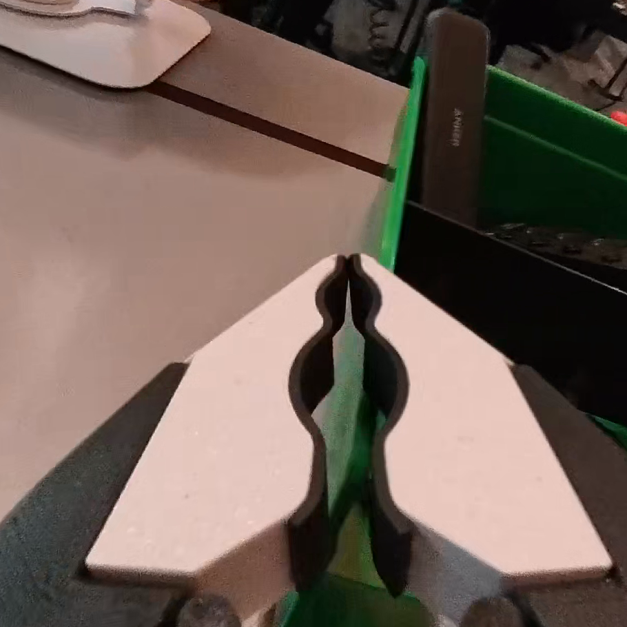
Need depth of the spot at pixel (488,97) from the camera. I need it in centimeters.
31.6 centimeters

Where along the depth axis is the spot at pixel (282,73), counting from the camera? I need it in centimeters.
45.8 centimeters

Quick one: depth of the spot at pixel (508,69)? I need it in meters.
3.057 meters

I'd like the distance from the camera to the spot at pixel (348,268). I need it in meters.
0.127 meters

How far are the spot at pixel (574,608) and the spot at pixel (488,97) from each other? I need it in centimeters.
31.2 centimeters

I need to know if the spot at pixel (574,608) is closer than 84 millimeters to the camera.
Yes

